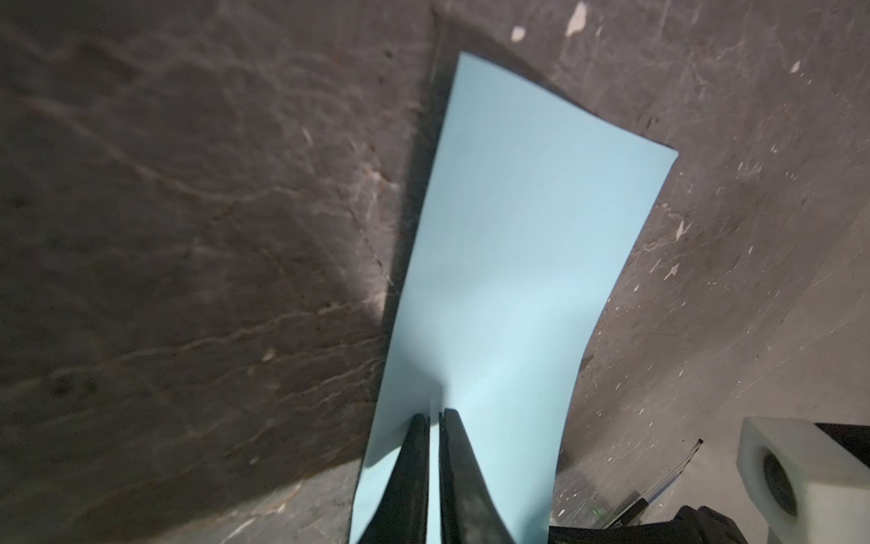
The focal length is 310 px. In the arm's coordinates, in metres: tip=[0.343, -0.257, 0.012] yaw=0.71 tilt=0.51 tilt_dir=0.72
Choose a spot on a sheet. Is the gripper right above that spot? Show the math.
Sheet: pixel (509, 236)
Spot straight below the gripper: (425, 423)
Gap right in the image ≈ 0.024 m
Gap up in the image ≈ 0.056 m
Image right, in the arm's axes = (cos(yaw), sin(yaw)) = (cos(0.71), sin(0.71)) = (0.758, 0.652)
Image up, in the arm's axes = (-sin(yaw), cos(yaw)) = (-0.652, 0.758)
Move = gap right · image right + gap up · image up = 0.024 · (0.758, 0.652) + 0.056 · (-0.652, 0.758) = (-0.018, 0.058) m
Goal = tip + move = (0.343, -0.257) + (-0.018, 0.058) = (0.325, -0.199) m
Length of the move = √((-0.018)² + 0.058²) = 0.061 m
Lined up (within 0.02 m)? 0.061 ≥ 0.02, so no
